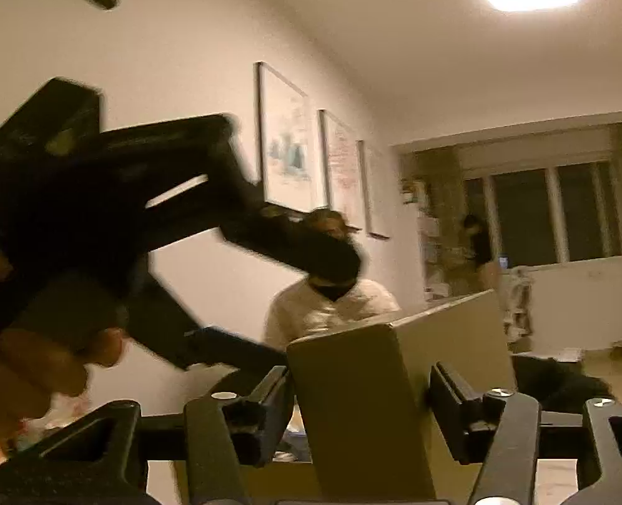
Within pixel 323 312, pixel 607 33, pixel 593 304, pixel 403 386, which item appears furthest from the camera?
pixel 593 304

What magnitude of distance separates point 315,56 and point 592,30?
1.97 m

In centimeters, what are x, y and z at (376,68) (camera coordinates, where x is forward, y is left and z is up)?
(331.3, -46.7, 138.0)

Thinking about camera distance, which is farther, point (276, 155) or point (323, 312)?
point (276, 155)

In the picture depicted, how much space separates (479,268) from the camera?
4.60 metres

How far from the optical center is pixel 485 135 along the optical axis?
159.84 inches

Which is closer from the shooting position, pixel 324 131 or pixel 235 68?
pixel 235 68

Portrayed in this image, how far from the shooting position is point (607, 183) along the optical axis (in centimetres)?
427.5

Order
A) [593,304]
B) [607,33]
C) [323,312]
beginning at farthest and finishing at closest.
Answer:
1. [593,304]
2. [607,33]
3. [323,312]

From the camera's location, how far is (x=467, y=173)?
4.88m

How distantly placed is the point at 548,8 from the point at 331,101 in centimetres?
157.7

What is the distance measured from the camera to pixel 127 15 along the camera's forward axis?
4.485 feet

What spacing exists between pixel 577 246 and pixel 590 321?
80.9cm

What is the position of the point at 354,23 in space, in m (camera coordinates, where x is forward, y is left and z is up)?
(2.718, -0.247, 1.452)

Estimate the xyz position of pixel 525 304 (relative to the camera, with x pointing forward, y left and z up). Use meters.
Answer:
(4.400, -2.168, -0.533)

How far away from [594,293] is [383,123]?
273.2 cm

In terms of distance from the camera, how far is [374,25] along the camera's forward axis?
275.4cm

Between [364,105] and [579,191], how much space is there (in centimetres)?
262.5

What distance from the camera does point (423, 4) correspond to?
2.51 metres

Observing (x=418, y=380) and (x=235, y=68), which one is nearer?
(x=418, y=380)

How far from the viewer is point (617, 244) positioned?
4153 mm

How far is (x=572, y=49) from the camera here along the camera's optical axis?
2862 mm

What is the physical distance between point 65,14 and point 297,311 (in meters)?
1.21
